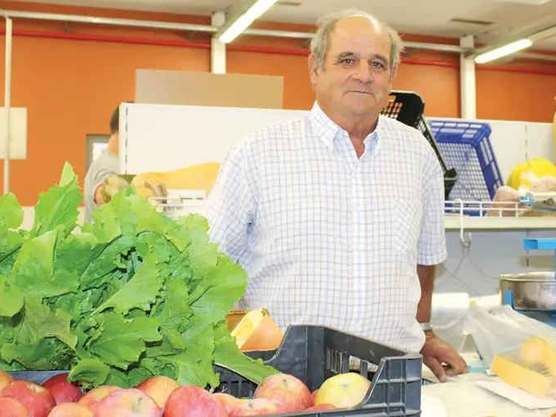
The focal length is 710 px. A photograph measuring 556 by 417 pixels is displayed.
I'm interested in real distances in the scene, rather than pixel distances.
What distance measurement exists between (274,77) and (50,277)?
2836 millimetres

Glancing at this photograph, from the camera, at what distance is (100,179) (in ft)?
12.1

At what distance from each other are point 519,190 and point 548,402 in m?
1.64

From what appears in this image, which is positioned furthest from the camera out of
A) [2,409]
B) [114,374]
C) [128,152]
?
[128,152]

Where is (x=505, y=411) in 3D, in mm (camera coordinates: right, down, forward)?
(546, 488, 1690)

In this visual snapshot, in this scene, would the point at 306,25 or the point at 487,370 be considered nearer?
the point at 487,370

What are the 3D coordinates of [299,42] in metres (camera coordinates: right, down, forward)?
(0.30, -2.32, 9.94)

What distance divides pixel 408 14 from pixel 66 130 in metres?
4.57

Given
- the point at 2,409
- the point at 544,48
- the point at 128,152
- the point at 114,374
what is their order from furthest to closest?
the point at 544,48 > the point at 128,152 > the point at 114,374 > the point at 2,409

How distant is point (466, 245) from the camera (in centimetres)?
343

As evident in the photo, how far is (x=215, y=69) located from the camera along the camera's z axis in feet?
30.2

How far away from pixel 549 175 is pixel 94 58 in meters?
6.93

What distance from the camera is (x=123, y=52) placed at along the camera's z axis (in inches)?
357

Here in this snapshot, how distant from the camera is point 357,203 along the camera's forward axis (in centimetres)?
190

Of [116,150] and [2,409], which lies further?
[116,150]

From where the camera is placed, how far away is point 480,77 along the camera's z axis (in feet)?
35.2

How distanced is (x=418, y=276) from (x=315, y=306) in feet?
1.50

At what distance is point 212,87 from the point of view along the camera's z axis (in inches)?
131

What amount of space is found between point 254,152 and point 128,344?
48.3 inches

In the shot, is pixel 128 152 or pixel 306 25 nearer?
pixel 128 152

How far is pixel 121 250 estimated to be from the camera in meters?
0.76

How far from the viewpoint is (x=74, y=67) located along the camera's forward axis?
8.86 metres

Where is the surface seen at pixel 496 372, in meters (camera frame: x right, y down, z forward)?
(0.62, 0.47, 1.99)
